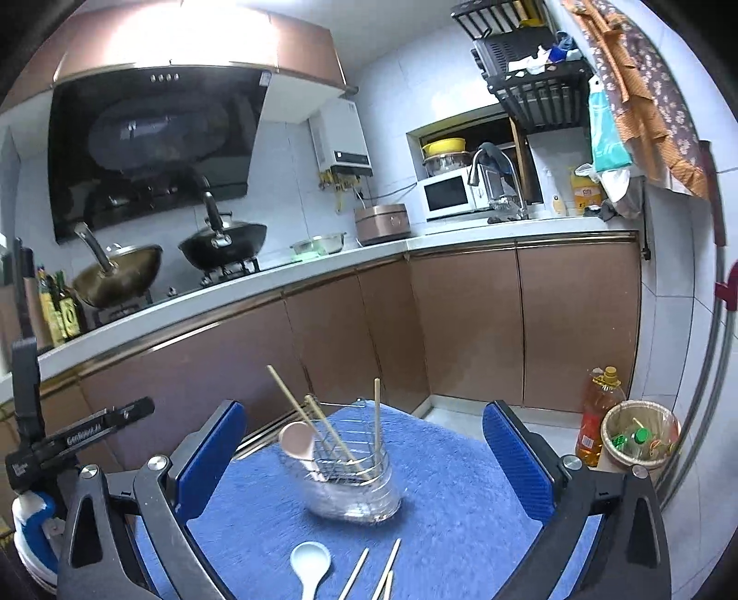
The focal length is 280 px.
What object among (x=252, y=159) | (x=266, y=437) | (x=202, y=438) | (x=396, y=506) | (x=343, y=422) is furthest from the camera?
(x=252, y=159)

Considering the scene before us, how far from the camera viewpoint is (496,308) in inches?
37.74

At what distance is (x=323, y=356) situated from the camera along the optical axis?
83.2 cm

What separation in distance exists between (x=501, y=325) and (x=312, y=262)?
2.304ft

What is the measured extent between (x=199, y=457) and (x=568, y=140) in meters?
1.617

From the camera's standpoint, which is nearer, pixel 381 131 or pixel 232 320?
pixel 232 320

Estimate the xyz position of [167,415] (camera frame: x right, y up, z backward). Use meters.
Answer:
(-0.436, -0.208, -0.492)

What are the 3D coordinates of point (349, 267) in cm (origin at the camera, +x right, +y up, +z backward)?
(-4.8, 17.3, -90.3)

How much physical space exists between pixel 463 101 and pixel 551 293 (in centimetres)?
120.6

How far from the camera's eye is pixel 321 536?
1.003 ft

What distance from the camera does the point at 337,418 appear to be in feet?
1.999

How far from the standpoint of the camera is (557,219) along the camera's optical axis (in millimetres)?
698

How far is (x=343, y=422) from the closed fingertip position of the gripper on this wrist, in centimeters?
49.6

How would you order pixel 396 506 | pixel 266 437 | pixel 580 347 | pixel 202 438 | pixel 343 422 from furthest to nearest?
pixel 580 347 → pixel 266 437 → pixel 343 422 → pixel 396 506 → pixel 202 438

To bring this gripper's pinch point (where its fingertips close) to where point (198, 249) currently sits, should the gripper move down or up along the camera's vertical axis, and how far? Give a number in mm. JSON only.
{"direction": "up", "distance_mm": 263}

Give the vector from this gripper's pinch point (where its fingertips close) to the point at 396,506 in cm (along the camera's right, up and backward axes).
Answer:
(4.2, -21.5, -19.6)

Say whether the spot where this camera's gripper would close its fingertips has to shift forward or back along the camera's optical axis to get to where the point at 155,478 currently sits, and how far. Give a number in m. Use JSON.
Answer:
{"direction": "back", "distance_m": 0.071}

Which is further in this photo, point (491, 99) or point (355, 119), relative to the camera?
point (355, 119)

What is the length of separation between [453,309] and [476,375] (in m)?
0.296

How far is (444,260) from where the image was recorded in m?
1.042

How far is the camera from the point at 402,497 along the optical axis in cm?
35.6

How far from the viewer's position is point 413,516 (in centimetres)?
31.8

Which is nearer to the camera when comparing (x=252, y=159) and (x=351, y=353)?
(x=351, y=353)

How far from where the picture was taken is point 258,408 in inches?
26.31

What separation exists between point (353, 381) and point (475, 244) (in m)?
0.641

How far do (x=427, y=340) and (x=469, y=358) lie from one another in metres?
0.206

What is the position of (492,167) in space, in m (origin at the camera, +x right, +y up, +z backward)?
(0.582, 0.702, -1.062)
